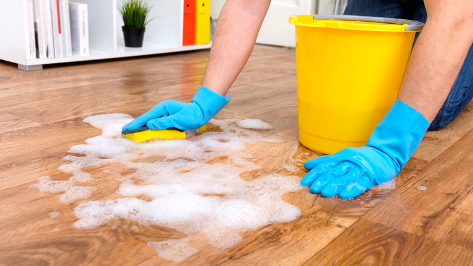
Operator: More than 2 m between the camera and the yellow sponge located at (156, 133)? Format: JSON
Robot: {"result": false}
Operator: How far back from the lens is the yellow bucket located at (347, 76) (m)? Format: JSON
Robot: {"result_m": 1.28}
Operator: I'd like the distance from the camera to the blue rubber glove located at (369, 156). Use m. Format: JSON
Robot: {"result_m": 1.20}
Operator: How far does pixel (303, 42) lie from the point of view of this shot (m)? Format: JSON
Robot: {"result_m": 1.32}
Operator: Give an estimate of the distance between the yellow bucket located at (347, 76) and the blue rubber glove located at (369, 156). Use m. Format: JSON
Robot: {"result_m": 0.17}
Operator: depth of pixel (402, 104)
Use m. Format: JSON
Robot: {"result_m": 1.22}
